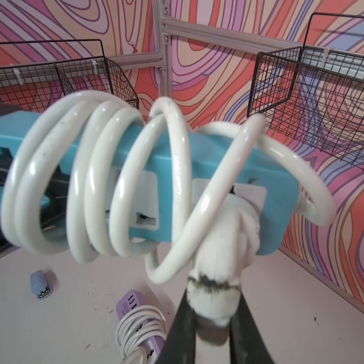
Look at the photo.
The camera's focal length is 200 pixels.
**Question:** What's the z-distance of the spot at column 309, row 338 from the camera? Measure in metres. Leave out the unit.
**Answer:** 0.401

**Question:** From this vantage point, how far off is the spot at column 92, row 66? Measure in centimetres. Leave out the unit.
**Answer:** 53.7

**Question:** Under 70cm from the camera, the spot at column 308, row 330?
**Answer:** Yep.

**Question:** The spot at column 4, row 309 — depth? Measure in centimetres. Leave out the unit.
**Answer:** 48.7

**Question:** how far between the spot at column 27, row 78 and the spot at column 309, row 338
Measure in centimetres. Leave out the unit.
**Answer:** 78.6

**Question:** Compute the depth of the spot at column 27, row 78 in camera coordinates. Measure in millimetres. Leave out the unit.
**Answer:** 475

